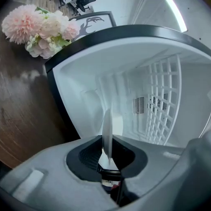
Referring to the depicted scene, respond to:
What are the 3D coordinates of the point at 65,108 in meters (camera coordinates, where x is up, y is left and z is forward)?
(-0.005, 0.071, 0.101)

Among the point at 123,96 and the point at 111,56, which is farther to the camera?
the point at 123,96

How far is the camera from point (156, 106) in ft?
0.569

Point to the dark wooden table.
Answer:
(5,103)

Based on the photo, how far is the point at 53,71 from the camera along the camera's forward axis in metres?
0.078

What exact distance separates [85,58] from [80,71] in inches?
1.52

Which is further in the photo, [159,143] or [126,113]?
[126,113]

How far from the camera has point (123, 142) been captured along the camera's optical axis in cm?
7.5

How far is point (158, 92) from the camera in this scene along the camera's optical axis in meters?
0.231

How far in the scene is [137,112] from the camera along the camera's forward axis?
1.001ft

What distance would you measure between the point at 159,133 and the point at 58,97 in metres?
0.327

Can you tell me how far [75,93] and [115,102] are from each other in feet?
0.700

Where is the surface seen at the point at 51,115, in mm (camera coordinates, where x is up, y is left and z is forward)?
(-22, 116, 107)

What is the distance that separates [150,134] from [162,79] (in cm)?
24.5

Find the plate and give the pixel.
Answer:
(108, 132)

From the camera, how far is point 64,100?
0.321 feet

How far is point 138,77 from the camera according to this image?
24.0cm

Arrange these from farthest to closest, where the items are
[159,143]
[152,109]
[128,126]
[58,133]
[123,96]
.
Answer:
[128,126], [123,96], [152,109], [159,143], [58,133]

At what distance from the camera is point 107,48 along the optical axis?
2.39 inches
